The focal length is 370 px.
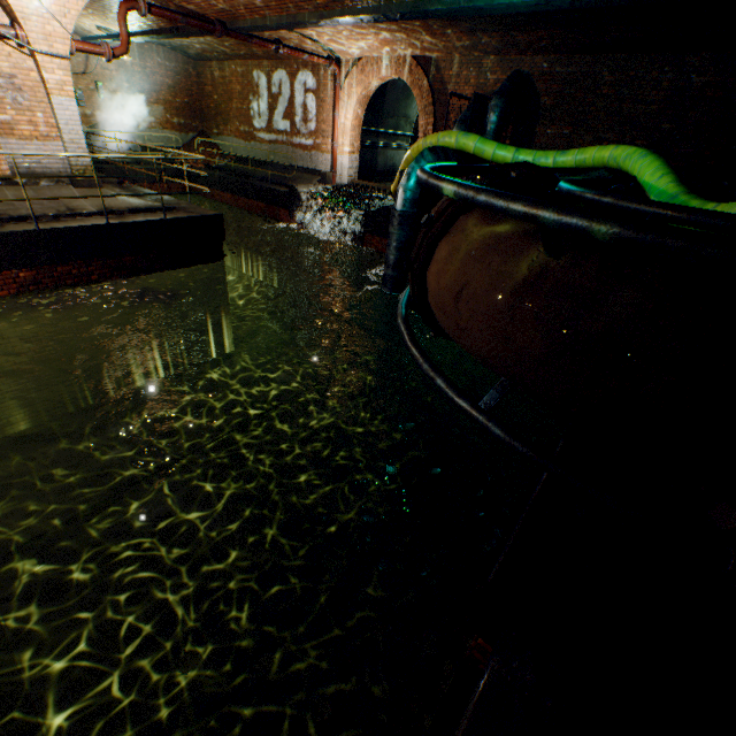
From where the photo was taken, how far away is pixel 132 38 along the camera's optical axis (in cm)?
1312

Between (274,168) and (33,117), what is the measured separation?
1048 centimetres

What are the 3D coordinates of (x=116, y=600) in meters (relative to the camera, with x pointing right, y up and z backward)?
(-4.57, -4.23, -6.69)

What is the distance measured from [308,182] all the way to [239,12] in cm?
668

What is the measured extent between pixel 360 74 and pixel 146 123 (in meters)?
11.6

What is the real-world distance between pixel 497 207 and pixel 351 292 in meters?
13.1

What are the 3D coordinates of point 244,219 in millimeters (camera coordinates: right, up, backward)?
(-5711, 6880, -17000)

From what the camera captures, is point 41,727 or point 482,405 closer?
point 482,405

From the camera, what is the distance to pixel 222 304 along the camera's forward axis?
36.7 feet

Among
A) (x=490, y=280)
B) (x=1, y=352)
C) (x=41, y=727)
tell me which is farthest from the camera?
(x=1, y=352)

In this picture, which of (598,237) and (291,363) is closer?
(598,237)

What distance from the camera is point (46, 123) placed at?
27.3ft

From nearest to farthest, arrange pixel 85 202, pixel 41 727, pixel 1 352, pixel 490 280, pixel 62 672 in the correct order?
pixel 490 280 → pixel 41 727 → pixel 62 672 → pixel 1 352 → pixel 85 202

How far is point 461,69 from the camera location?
37.0 ft

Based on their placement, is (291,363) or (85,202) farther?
(291,363)

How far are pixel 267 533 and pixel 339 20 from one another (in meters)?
11.4

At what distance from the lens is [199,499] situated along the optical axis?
857cm

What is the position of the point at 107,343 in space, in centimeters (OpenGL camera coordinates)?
(-644, 61, -909)

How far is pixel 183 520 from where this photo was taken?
813cm

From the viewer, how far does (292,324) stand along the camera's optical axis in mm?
15609

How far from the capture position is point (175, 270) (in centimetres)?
967

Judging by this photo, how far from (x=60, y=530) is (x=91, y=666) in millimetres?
2862

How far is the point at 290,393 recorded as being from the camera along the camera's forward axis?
11891mm
